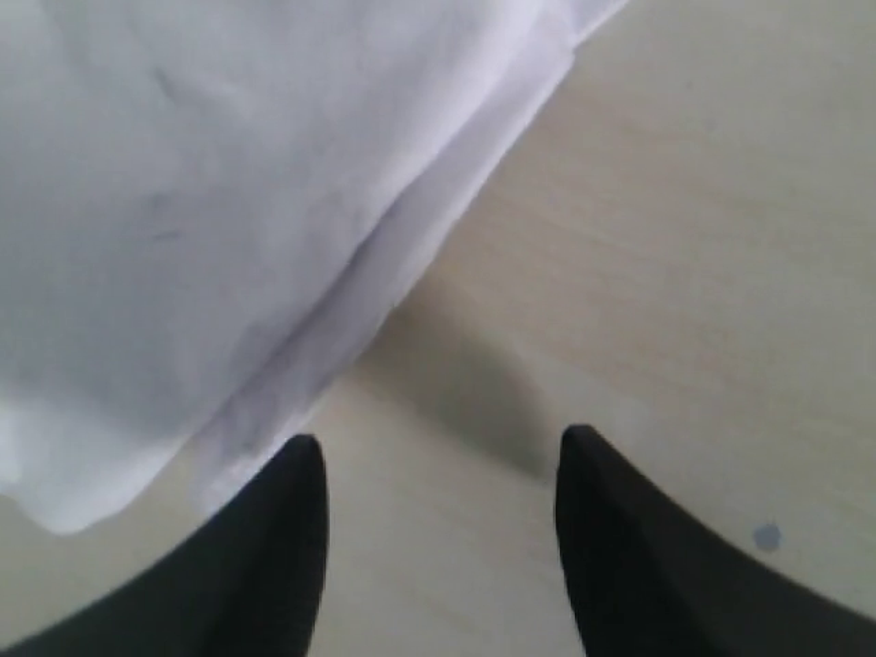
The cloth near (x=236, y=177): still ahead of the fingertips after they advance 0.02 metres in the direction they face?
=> yes
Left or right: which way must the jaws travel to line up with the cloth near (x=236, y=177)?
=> left
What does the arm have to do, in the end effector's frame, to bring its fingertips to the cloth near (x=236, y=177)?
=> left by 0.044 metres, then up by 0.048 metres, then forward by 0.046 metres
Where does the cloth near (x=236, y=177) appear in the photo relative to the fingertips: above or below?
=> above
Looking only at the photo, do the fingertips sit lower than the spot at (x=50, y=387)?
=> yes
